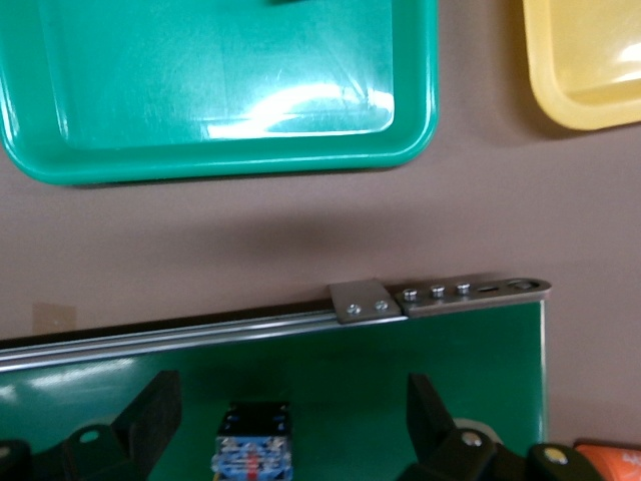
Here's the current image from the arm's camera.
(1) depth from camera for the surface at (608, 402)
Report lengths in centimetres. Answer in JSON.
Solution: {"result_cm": 28.9}
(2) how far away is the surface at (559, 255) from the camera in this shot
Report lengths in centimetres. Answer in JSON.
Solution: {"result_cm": 26.8}
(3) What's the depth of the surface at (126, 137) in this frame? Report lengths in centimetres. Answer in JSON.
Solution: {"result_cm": 24.4}
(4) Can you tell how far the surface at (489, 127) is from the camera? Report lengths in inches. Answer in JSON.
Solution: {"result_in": 9.9}
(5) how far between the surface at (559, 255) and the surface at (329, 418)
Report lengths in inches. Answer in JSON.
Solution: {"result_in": 7.6}
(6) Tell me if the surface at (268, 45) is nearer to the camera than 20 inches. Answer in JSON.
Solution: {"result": true}
